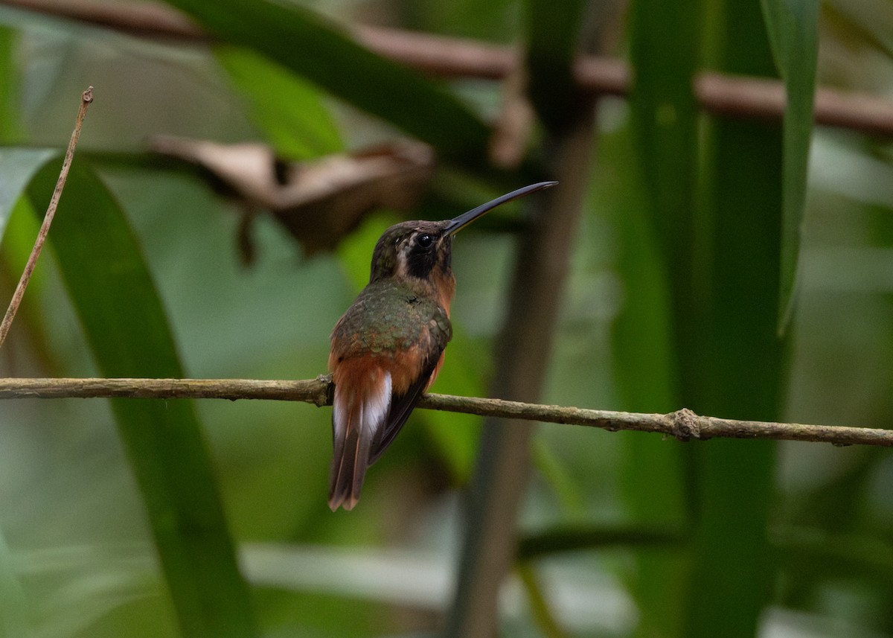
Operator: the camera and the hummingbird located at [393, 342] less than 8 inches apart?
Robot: No.
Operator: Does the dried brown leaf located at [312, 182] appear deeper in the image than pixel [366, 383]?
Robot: Yes.
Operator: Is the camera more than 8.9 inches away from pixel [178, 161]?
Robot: Yes.
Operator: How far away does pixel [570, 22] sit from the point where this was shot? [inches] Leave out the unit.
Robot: 11.2
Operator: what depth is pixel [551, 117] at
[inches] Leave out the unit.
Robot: 12.2
